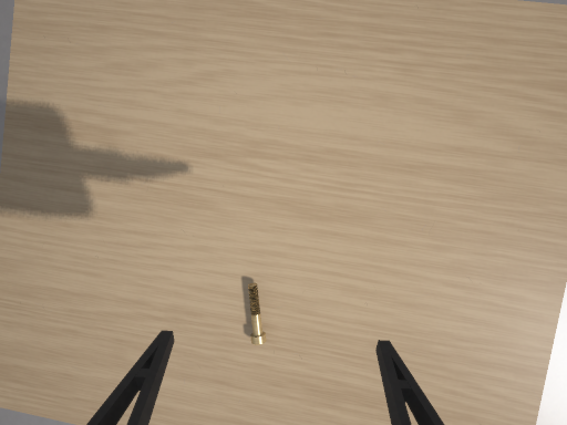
Q: Fingertips to the bolt: how far? Use mm. A rough figure will do.
A: 115 mm.
Q: Fingertips to the spot at pixel (92, 248): how far? Use mm. A rough figure will do.
A: 177 mm.
Q: Fingertips to the spot at pixel (19, 157): how far? Use mm. A rough figure will do.
A: 226 mm.
